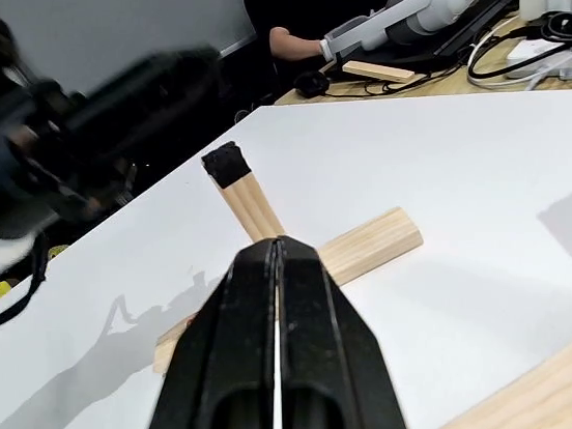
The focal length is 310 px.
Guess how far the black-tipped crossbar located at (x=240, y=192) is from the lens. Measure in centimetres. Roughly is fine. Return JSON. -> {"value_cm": 22}
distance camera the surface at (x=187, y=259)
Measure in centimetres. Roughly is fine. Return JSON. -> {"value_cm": 38}
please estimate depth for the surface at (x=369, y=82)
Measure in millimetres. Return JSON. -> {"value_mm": 616}
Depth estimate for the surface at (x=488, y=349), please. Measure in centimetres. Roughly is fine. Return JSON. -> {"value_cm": 19}
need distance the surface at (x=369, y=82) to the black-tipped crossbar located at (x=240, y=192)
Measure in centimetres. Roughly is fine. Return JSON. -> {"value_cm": 50}
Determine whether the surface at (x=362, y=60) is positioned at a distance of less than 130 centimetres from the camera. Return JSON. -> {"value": true}
